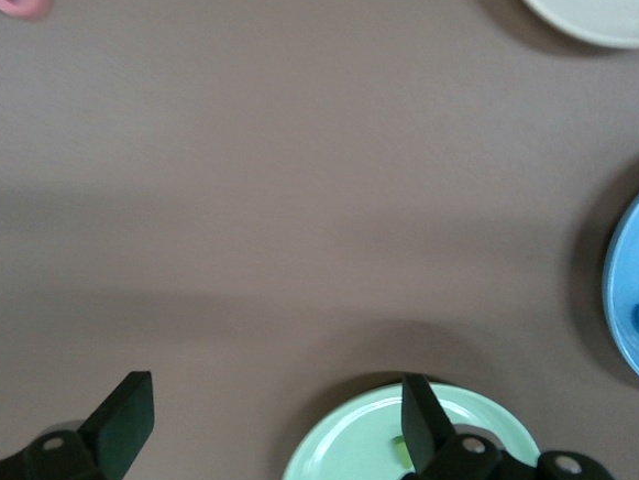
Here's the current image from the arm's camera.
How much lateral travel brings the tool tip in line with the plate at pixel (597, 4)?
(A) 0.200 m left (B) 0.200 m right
B
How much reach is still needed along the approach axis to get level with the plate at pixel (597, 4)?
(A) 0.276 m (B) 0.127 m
B
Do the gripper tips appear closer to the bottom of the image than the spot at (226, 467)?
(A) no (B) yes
A
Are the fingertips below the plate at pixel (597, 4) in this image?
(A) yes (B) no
A
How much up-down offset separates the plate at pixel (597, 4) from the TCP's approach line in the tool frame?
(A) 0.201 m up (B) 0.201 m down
A
